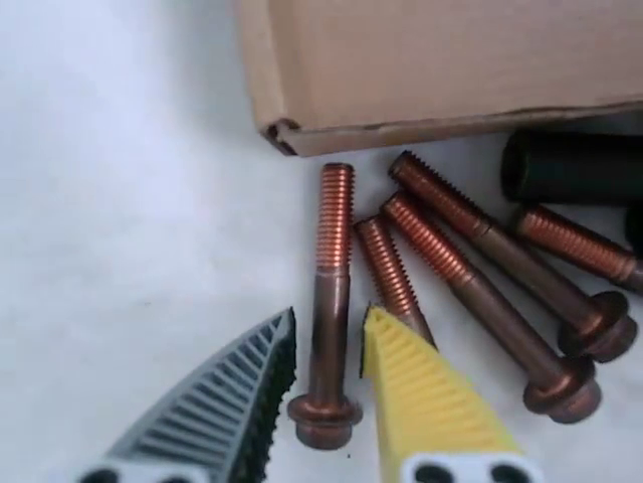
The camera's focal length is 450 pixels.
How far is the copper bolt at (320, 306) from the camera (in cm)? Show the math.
Real size ≈ 6.3 cm
Edge pixels: (318, 220), (326, 450)
Size in pixels = sqrt((326 - 318)^2 + (450 - 220)^2) = 230 px
Distance from the camera = focal length * real size / size in pixels = 450 * 6.3 / 230 = 12.3 cm
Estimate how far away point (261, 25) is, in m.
0.093
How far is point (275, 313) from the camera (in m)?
0.138
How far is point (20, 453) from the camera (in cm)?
14.6
